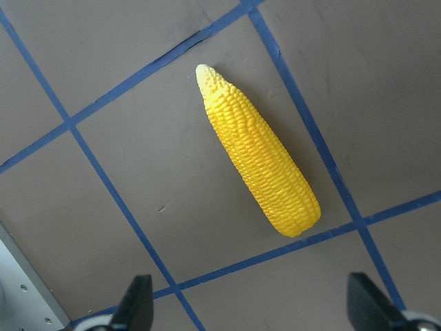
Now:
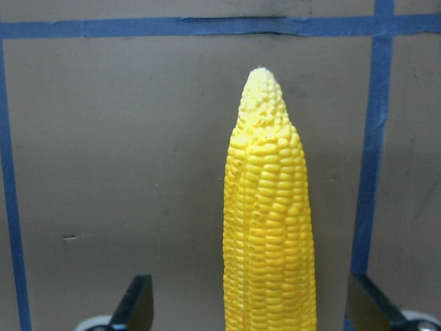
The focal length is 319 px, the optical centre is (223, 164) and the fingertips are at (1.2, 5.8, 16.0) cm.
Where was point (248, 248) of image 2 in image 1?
[239, 154]
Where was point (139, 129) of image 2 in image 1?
[161, 130]
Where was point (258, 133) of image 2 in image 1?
[213, 97]
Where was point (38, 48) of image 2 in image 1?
[94, 120]
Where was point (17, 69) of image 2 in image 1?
[88, 136]
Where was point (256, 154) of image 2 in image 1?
[217, 106]
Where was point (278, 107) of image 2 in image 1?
[216, 78]
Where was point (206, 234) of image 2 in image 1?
[227, 165]
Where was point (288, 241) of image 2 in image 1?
[255, 139]
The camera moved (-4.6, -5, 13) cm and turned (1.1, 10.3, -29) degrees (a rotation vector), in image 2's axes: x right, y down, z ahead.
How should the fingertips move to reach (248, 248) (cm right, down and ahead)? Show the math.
Match in image 1: (239, 154)
Lens distortion: small
With the camera's turn undone = (239, 154) rotated by (-1.1, -10.3, 29) degrees = (185, 155)
Shift in y = 155 − 248 = -93 px
Pixels from centre = 155 − 164 = -9 px
Depth = (focal length × move down − pixels from centre × move ahead) / shift = (319 × (-5) − (-9) × 13) / (-93) = (-1595 − (-117)) / (-93) = -1478 / (-93) = 15.9 cm
Right of the camera = (x − centre x) × depth / focal length = (248 − 223) × 15.9 / 319 = 1.2 cm
Down from the camera = (y − centre y) × depth / focal length = (248 − 164) × 15.9 / 319 = 4.2 cm
Offset = (right, down, depth) − fingertips = (1.2, 4.2, 15.9) − (1.2, 5.8, 16.0) = (0.0, -1.6, -0.1) cm
Between the fingers? maybe
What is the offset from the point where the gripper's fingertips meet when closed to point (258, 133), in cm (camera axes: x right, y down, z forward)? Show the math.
Match in image 1: (213, 97)
Lens distortion: small
With the camera's turn undone = (213, 97) rotated by (-1.1, -10.3, 29) degrees = (190, 92)
Shift in x = 190 − 258 = -68 px
Pixels from centre = 190 − 223 = -33 px
Depth = (focal length × move right − pixels from centre × move ahead) / shift = (319 × (-4.6) − (-33) × 13) / (-68) = (-1467.4 − (-429)) / (-68) = -1038.4 / (-68) = 15.3 cm
Right of the camera = (x − centre x) × depth / focal length = (258 − 223) × 15.3 / 319 = 1.7 cm
Down from the camera = (y − centre y) × depth / focal length = (133 − 164) × 15.3 / 319 = -1.5 cm
Offset = (right, down, depth) − fingertips = (1.7, -1.5, 15.3) − (1.2, 5.8, 16.0) = (0.5, -7.3, -0.7) cm
Between the fingers? no
